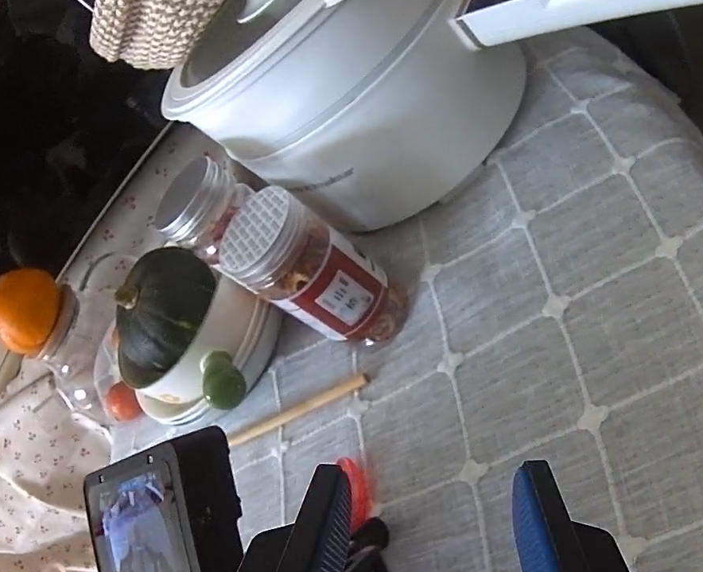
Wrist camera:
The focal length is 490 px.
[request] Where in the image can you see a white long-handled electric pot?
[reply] (351, 95)
